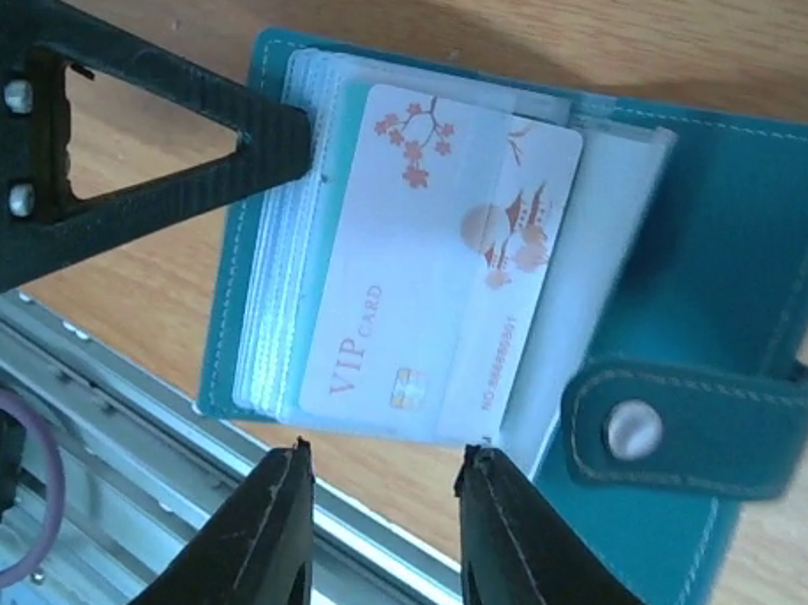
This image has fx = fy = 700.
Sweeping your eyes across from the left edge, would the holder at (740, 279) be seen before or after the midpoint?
after

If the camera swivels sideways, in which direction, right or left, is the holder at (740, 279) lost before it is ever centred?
left

